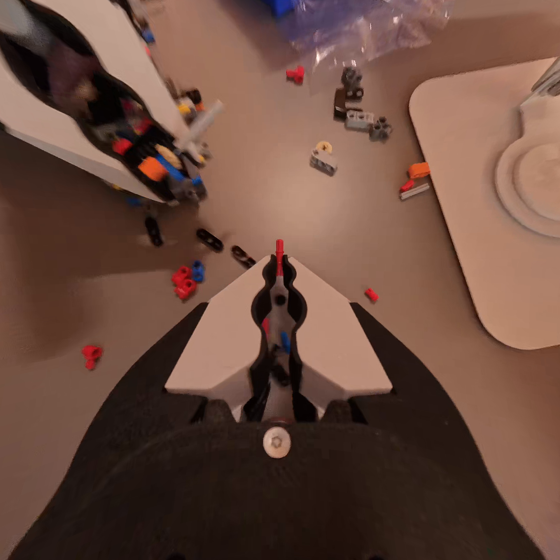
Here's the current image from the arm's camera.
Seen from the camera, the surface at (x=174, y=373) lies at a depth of 2.6 inches.
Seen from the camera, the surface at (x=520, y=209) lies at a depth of 6.9 inches.
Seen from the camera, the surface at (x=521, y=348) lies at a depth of 6.4 inches.
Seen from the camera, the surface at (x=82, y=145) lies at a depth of 4.4 inches.
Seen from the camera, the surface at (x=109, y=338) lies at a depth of 6.7 inches.
